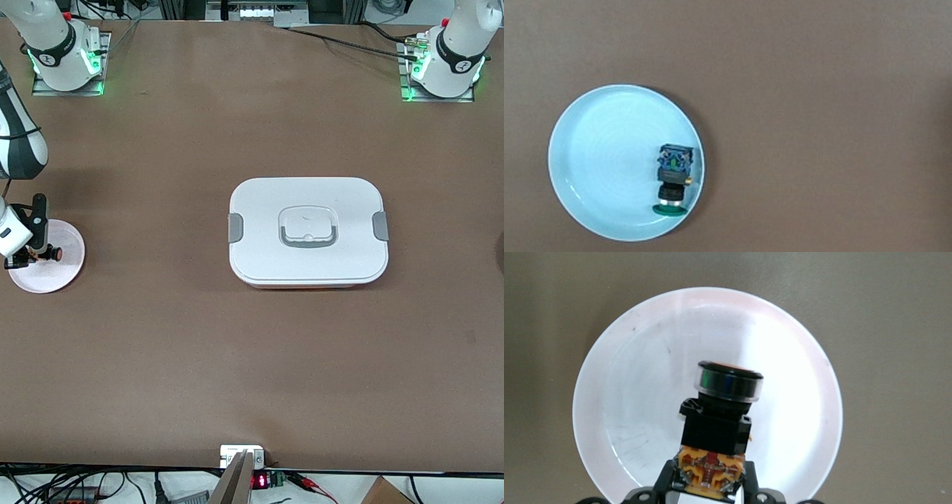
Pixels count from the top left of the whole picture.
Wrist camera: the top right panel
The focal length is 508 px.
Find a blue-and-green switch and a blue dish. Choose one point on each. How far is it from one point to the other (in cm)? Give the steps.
Blue-and-green switch: at (674, 177), depth: about 56.8 cm
Blue dish: at (604, 177), depth: about 60.0 cm
Gap across the image: about 8.9 cm
Depth gap = 60.0 - 56.8 = 3.2 cm
Total distance = sqrt(gap across the image^2 + depth gap^2) = sqrt(8.9^2 + 3.2^2) = 9.5 cm
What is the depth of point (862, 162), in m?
0.58
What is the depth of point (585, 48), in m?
0.58
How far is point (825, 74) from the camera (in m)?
0.56
